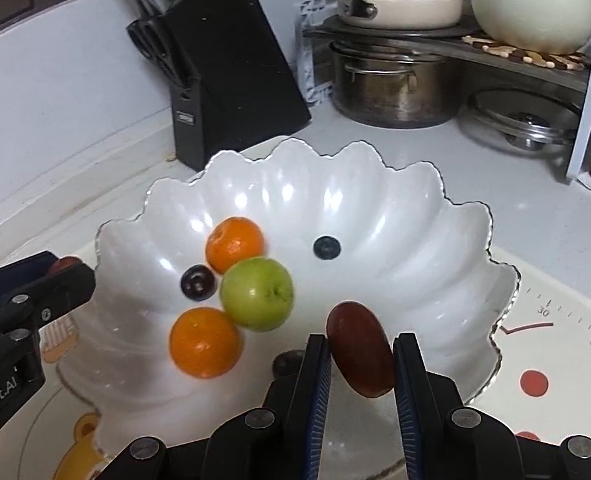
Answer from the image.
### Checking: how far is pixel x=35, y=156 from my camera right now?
It's roughly 0.393 m from the lens.

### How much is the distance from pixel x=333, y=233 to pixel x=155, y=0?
About 0.287 m apart.

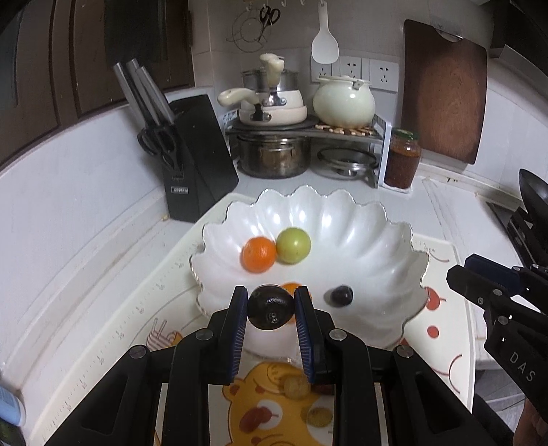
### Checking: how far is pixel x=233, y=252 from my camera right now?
It's roughly 0.309 m from the lens.

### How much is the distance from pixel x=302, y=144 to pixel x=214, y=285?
About 0.417 m apart.

